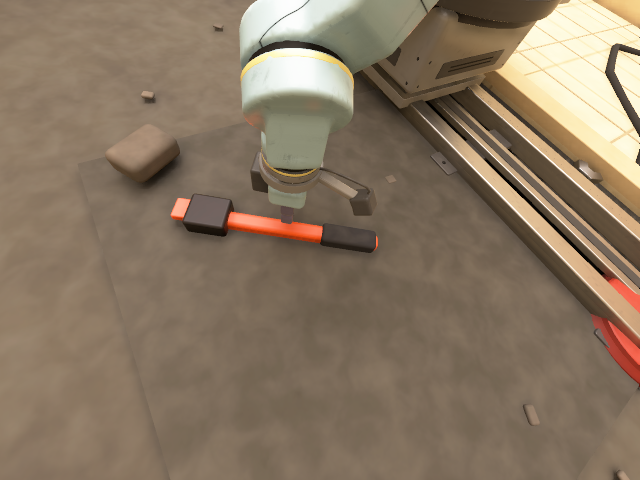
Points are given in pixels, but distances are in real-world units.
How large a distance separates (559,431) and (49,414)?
623 millimetres

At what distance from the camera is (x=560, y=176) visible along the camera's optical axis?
55.0 centimetres

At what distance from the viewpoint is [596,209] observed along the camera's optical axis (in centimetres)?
52.1

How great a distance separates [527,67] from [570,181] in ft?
1.636

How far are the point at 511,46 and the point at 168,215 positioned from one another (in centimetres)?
79.0

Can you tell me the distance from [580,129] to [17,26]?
129.8 centimetres

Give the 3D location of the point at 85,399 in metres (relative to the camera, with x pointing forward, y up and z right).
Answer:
(0.285, -0.180, -0.264)

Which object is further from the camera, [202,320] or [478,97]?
[478,97]

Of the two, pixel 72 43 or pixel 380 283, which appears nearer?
pixel 380 283

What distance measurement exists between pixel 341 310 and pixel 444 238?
236 mm

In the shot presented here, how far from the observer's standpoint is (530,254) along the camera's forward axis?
468 mm

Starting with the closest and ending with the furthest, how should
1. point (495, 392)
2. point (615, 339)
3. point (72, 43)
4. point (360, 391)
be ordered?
point (360, 391), point (495, 392), point (615, 339), point (72, 43)

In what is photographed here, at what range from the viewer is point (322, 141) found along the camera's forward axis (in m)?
0.214

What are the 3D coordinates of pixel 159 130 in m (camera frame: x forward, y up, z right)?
(0.397, 0.172, -0.252)

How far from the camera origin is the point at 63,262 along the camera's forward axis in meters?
0.344

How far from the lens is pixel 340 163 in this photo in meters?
0.495

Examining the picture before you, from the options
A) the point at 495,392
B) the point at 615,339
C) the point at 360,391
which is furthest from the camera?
the point at 615,339

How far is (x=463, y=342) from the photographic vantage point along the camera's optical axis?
14.72 inches

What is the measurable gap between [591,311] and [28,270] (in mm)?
855

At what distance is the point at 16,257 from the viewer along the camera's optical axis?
33.8 centimetres

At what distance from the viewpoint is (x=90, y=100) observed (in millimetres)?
478

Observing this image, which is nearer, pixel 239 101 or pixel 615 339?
pixel 615 339

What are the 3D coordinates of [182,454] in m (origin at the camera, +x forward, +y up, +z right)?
(0.271, -0.230, -0.147)
